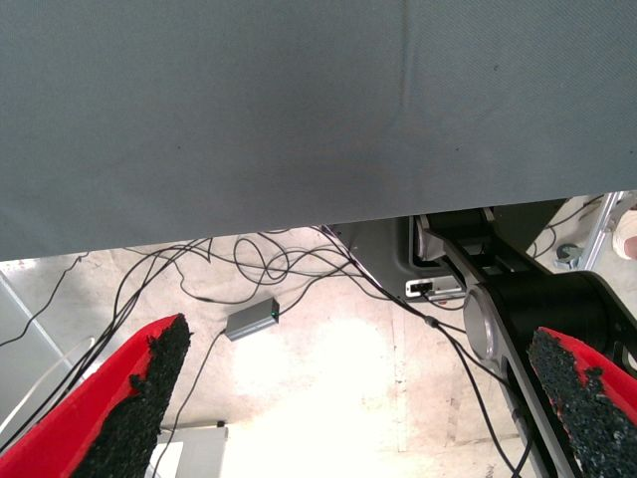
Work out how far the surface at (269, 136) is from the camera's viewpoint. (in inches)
approximately 8 inches
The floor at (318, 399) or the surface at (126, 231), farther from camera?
the floor at (318, 399)
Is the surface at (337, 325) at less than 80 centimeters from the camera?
no
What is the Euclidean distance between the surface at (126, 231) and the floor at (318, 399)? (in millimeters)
approximately 1736 millimeters
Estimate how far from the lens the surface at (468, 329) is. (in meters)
approximately 0.60 meters
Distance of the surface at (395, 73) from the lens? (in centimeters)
approximately 20 centimeters
